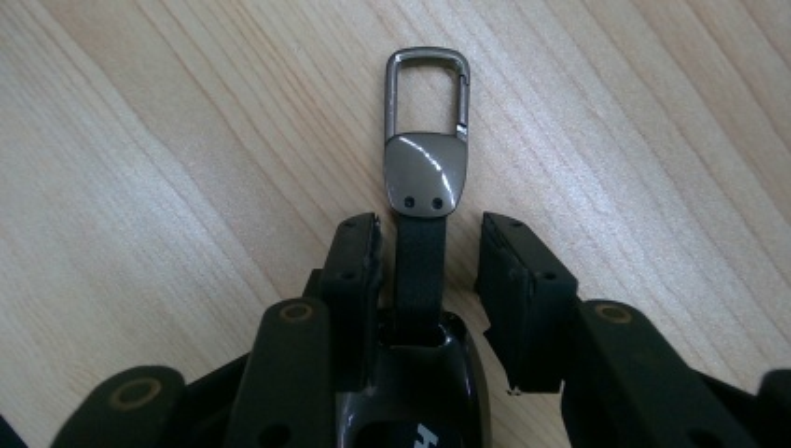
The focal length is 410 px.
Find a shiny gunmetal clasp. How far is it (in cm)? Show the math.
Pixel: (424, 154)
Opposite edges: (384, 131), (466, 133)
Size in the image = sqrt((466 - 384)^2 + (133 - 131)^2) = 82 px
Real size: about 2.0 cm
Depth = focal length * real size / size in the image = 410 * 2.0 / 82 = 10.0 cm
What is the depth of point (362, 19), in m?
0.105
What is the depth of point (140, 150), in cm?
11.0
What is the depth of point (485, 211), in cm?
10.8
